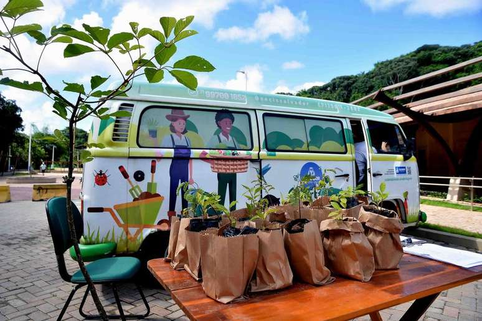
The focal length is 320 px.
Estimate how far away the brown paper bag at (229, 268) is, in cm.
147.5
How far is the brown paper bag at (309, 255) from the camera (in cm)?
167.7
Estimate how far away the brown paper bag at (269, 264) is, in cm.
157.3
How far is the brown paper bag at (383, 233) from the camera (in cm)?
189.6
